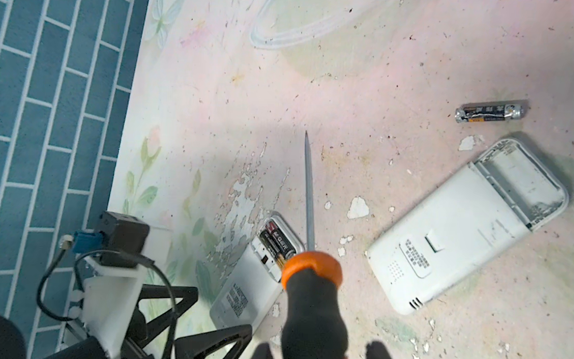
[request] the screwdriver @ (313, 303) further from lens than the large remote @ (456, 228)
(Y/N)
[reply] N
[request] How far do you reckon the screwdriver @ (313, 303) is from the large remote @ (456, 228) (cm)? Round it. Say it as you would aloud.
[reply] seventeen centimetres
[request] distance from camera to the point at (387, 254) (cm)? Round it. Say it as you would aloud.
[reply] twenty-six centimetres
[request] between the point at (73, 357) and the point at (353, 27) which is further from camera
[reply] the point at (353, 27)
[request] When you look at this picture and think about how far things are from the camera, which would you say is nearer, the point at (464, 273) or the point at (297, 152)?
[reply] the point at (464, 273)
[request] Measure the point at (351, 200) to the point at (136, 68), straight line. Answer in cm. Round it. Say it as you would aloud.
[reply] fifty centimetres
[request] Work out how far the point at (136, 68) is from the camera's viewpoint. Answer in cm. Round it. Say it as you would aloud.
[reply] sixty-three centimetres
[request] How much distance separates the camera from the point at (351, 200) (cm)? Round it. Say it as you would aloud.
[reply] thirty-one centimetres
